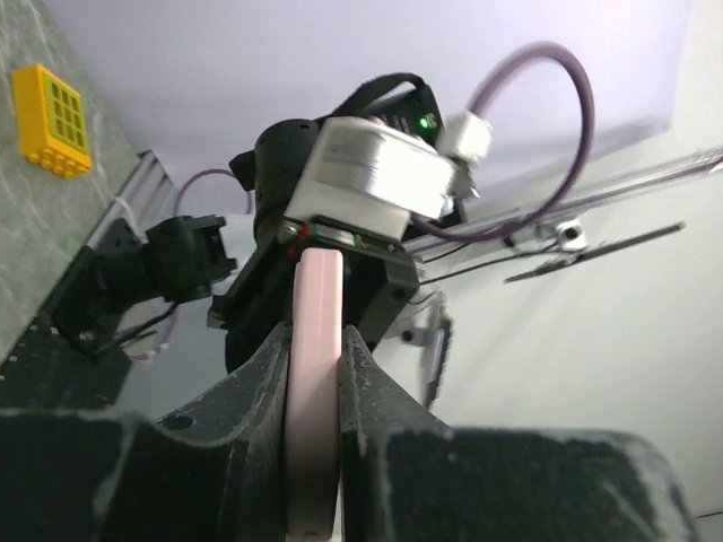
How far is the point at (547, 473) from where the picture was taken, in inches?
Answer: 1.3 in
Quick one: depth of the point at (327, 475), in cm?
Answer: 9.6 cm
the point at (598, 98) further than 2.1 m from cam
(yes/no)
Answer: no
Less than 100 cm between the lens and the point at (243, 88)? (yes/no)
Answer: yes
